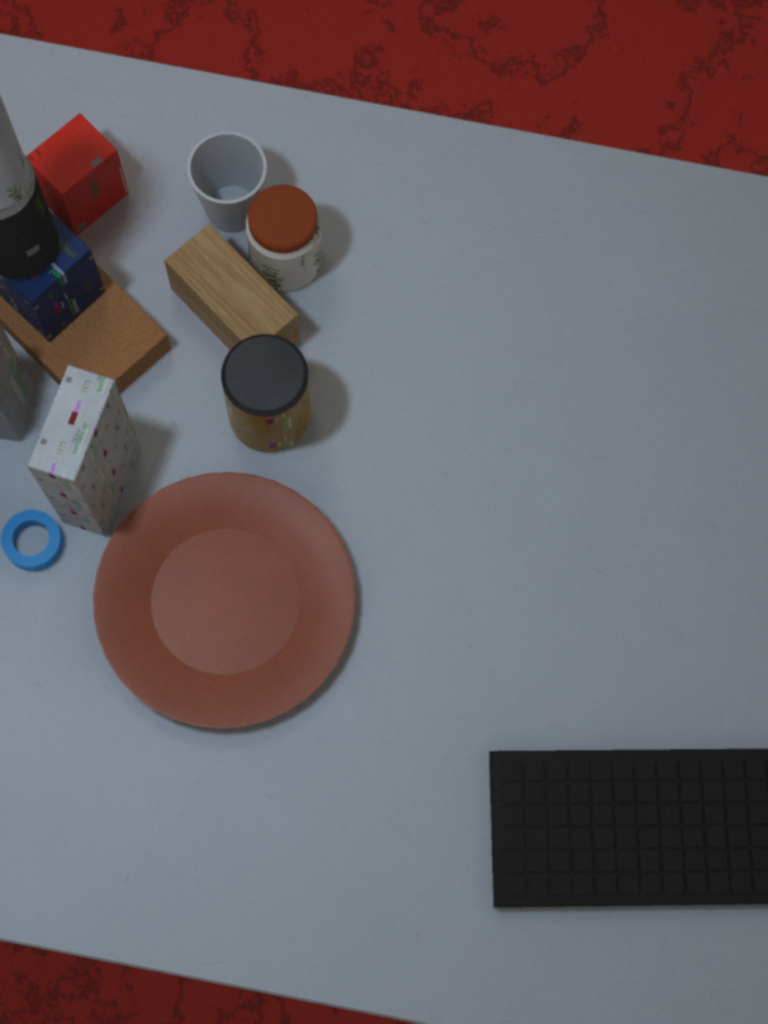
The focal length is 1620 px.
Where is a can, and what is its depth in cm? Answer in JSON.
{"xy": [266, 392], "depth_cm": 136.0}
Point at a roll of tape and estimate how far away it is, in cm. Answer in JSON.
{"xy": [26, 522], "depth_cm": 142.2}
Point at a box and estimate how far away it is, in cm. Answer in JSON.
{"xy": [85, 450], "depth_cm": 127.5}
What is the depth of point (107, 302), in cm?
145.5
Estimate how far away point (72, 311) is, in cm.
143.1
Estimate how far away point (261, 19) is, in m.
2.407
